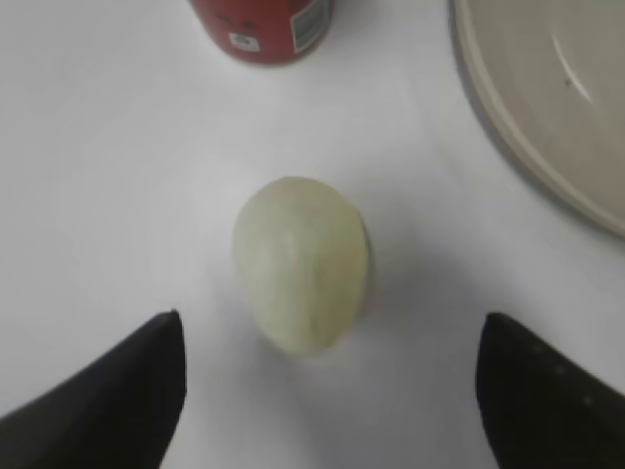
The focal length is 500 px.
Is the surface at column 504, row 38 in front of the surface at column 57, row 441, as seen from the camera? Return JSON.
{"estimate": false}
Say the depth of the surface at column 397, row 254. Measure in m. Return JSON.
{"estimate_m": 0.206}
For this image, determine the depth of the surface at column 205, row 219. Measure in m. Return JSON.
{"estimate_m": 0.204}
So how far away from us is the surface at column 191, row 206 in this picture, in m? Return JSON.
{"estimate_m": 0.204}
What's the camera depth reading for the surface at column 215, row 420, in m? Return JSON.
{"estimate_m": 0.204}
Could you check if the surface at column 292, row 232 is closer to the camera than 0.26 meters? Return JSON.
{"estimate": true}
